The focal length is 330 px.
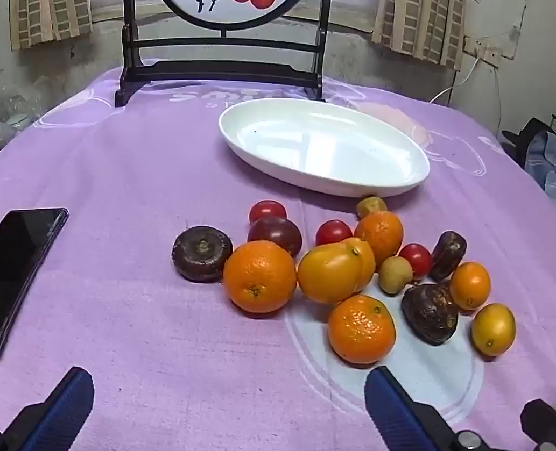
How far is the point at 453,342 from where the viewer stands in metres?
0.212

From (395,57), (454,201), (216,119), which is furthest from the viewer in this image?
(395,57)

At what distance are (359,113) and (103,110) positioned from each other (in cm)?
40.3

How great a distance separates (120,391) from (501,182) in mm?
580

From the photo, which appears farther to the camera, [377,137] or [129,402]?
[377,137]

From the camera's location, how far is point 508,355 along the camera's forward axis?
20.8cm

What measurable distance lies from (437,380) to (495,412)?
5.6 centimetres

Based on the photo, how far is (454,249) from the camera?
0.243 m

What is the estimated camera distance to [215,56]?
1101 millimetres

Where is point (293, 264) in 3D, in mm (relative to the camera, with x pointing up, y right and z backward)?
(-24, 9, -202)

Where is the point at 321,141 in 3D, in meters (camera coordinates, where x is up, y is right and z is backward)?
(0.114, 0.060, -0.432)

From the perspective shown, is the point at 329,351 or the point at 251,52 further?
the point at 251,52

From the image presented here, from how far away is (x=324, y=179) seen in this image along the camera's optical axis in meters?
0.288

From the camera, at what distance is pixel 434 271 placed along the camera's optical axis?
0.253 metres

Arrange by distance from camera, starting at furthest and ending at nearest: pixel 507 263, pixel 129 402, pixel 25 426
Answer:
pixel 507 263, pixel 129 402, pixel 25 426

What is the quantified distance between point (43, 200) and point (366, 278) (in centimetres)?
30.5

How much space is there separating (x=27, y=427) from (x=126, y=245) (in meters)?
0.198

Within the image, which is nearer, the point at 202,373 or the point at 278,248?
the point at 202,373

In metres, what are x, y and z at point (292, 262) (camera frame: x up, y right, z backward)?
(-0.023, 0.009, -0.203)

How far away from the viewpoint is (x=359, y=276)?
0.638 feet

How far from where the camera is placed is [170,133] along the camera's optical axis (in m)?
0.405

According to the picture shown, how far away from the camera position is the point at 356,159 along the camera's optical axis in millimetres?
403

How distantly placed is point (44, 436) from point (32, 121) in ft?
4.603
